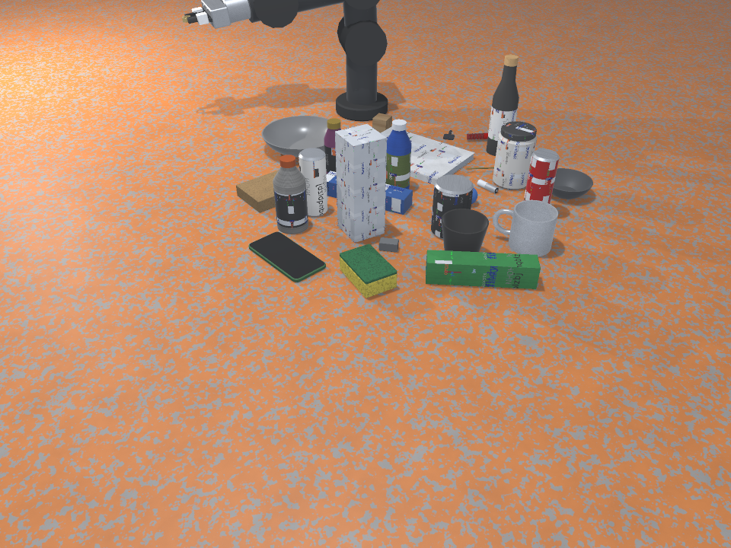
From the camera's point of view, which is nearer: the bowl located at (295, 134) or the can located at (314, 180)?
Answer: the can
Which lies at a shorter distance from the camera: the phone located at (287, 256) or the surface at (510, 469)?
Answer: the surface at (510, 469)
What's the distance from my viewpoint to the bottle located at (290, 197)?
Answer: approximately 1.20m
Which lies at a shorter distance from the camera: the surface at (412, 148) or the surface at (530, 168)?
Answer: the surface at (530, 168)
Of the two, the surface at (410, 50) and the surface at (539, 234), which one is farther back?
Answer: the surface at (410, 50)
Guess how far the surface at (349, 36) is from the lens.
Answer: approximately 1.56m
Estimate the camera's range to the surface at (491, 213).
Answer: approximately 1.32m
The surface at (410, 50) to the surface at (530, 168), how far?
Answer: approximately 1.08m
